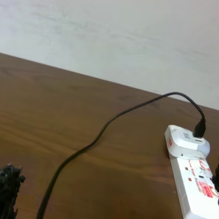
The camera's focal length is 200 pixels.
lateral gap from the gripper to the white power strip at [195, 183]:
12.4 centimeters right
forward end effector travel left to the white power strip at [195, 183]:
14.8 centimeters
